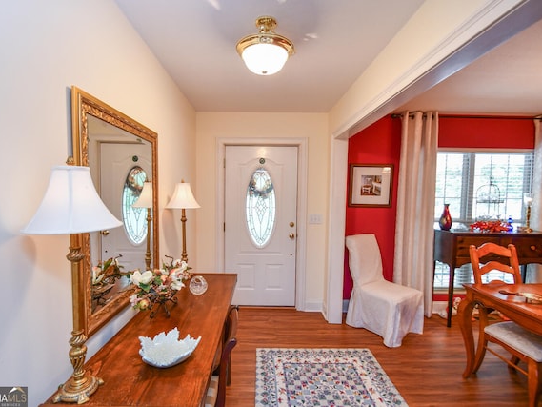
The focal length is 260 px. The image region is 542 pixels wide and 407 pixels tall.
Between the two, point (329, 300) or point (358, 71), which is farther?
point (329, 300)

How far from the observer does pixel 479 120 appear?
124 inches

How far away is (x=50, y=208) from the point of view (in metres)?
0.73

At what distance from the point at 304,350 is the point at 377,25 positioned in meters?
2.55

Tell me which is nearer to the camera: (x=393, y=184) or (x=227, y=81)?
(x=227, y=81)

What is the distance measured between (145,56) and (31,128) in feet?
3.50

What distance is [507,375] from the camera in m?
2.15

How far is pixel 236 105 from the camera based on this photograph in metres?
2.85

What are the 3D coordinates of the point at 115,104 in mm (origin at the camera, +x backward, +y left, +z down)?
(-1338, 793, -507)

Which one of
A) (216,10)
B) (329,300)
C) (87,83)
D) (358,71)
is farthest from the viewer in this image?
(329,300)

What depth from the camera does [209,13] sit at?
1.39 metres

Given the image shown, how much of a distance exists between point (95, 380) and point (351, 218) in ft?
9.20

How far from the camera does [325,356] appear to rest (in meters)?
2.32

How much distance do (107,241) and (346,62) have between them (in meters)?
1.89

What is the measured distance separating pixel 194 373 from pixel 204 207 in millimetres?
2316

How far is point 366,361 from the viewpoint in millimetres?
2266

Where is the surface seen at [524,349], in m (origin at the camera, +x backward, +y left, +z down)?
(-1.73, -1.68, 0.96)

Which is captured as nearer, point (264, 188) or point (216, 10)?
point (216, 10)

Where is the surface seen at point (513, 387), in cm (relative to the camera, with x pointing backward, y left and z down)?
(-201, -188, 142)

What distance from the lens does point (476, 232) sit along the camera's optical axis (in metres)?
2.83

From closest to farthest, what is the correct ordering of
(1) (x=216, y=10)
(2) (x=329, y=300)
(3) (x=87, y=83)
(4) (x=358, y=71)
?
1. (3) (x=87, y=83)
2. (1) (x=216, y=10)
3. (4) (x=358, y=71)
4. (2) (x=329, y=300)

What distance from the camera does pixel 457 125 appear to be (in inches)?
124

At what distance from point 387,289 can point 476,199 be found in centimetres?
172
